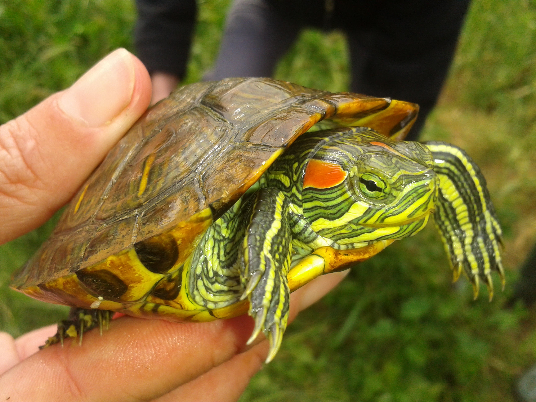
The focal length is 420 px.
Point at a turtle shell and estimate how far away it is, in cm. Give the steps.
Position in the image: (189, 171)
Opposite edges: (15, 274), (414, 104)
Span in pixels = √((414 - 15)² + (274 - 104)²) = 434 px
Physical span ≈ 11.3 cm
Distance from the camera = focal length × physical span / span in pixels = 420 × 11.3 / 434 = 10.9 cm
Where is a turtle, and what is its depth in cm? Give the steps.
Position in the image: (255, 206)
Opposite edges: (15, 273), (473, 164)
Span in pixels = √((473 - 15)² + (273 - 164)²) = 471 px
Physical span ≈ 12.3 cm
Distance from the camera = focal length × physical span / span in pixels = 420 × 12.3 / 471 = 11.0 cm
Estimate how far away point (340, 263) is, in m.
0.11
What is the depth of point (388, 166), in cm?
10.3
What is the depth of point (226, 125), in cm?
10.8
